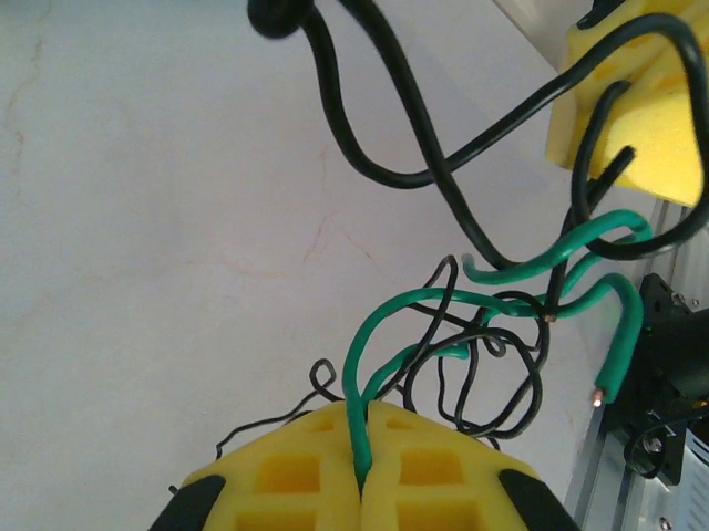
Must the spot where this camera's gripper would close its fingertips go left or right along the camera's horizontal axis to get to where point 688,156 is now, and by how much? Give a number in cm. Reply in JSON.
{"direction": "right", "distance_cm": 6.3}

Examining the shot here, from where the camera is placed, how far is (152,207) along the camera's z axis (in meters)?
0.221

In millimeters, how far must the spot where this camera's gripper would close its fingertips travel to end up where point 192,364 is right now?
130

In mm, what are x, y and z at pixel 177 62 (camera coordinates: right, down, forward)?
(-111, -126, 269)

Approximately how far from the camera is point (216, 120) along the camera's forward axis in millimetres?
264

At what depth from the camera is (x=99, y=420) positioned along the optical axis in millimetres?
173

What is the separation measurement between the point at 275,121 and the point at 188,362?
0.167 m

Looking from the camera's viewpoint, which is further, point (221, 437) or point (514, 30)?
point (514, 30)

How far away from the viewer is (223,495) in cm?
6.0

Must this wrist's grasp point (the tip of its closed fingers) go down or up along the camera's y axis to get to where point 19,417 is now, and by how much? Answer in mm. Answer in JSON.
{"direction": "down", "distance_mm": 22}

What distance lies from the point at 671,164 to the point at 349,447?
82 millimetres

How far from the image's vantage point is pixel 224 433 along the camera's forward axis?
0.193 meters

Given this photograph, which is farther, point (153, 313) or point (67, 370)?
point (153, 313)

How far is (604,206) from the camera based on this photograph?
460 mm

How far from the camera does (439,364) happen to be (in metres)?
0.265

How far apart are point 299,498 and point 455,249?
0.897ft

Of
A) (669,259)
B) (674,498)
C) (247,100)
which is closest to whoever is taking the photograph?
(247,100)

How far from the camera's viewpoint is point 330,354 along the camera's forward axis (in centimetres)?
23.4

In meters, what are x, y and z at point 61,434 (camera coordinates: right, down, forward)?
(-0.113, 0.065, 0.165)

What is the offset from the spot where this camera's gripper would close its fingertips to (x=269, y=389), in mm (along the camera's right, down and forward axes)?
(-43, 26, 117)

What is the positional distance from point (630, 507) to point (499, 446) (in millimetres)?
116

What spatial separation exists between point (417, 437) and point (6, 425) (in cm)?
16.5

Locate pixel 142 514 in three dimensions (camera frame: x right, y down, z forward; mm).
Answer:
(-82, 97, 167)

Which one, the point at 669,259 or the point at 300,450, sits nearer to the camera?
the point at 300,450

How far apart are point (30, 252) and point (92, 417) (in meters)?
0.077

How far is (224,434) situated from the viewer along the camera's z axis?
0.192 meters

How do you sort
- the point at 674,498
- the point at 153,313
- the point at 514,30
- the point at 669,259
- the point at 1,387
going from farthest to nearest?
the point at 514,30 > the point at 669,259 > the point at 674,498 > the point at 153,313 > the point at 1,387
